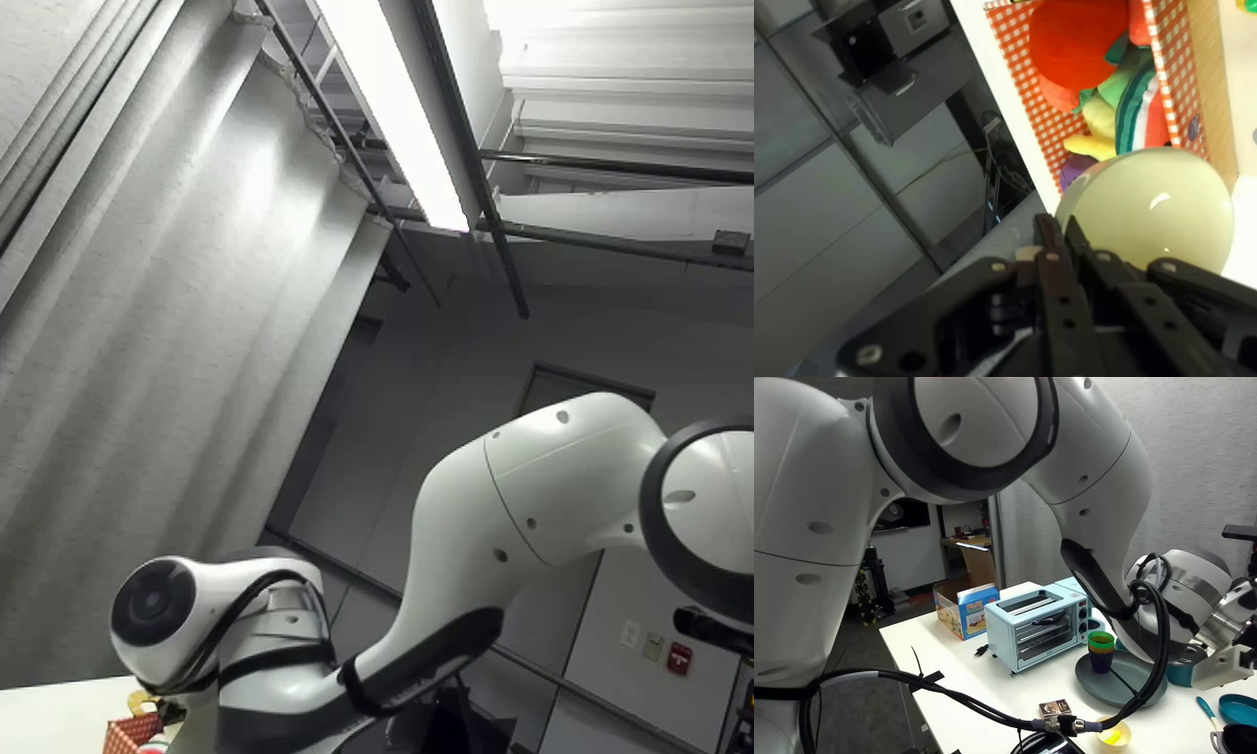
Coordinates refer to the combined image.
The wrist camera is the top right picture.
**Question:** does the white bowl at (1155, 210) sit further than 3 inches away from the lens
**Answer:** Yes

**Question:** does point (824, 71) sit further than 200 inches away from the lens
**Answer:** No

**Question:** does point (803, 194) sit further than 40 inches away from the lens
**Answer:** Yes

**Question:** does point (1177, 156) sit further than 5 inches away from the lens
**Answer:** Yes

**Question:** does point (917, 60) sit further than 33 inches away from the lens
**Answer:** Yes

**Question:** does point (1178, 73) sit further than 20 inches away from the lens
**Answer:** No

